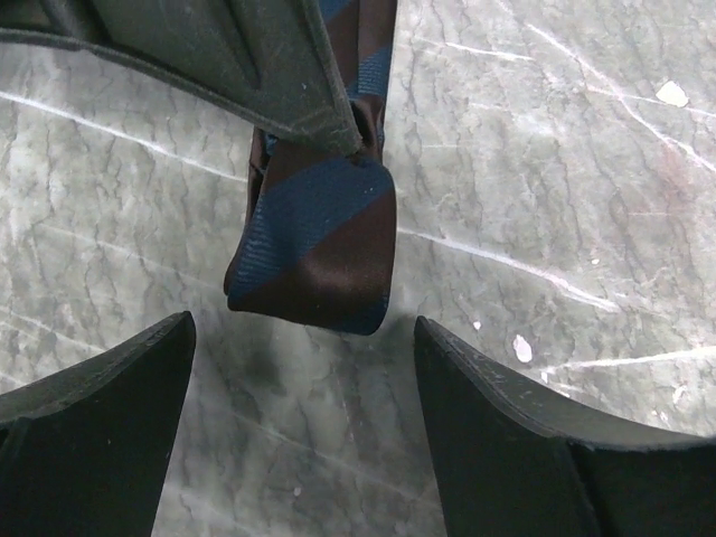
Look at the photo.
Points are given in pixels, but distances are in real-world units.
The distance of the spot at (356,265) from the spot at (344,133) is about 4.1 cm.
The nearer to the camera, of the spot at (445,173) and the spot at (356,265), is the spot at (356,265).
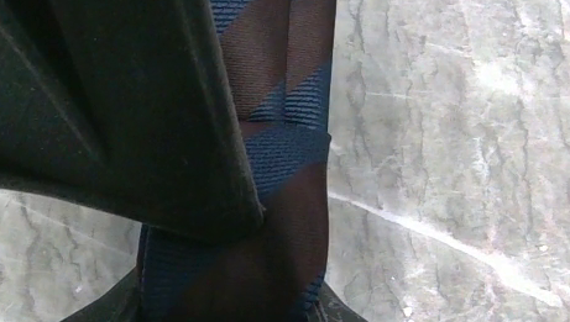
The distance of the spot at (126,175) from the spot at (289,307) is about 4.6 cm.
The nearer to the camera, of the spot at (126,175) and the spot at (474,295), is the spot at (126,175).
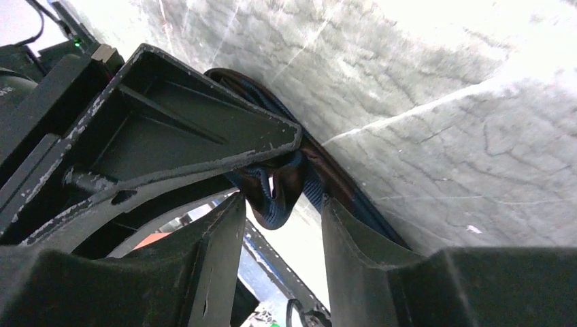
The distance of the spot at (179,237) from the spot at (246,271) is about 56.1 cm.
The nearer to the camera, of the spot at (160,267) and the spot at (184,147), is the spot at (160,267).
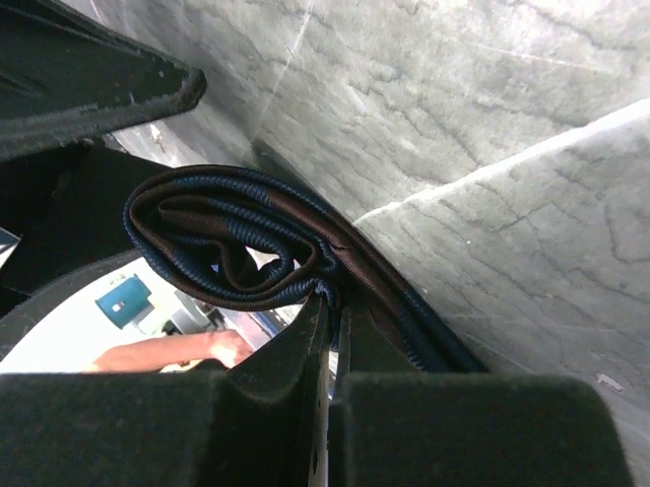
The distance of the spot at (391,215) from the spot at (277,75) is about 4.2 cm.
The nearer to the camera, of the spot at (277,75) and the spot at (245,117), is the spot at (277,75).
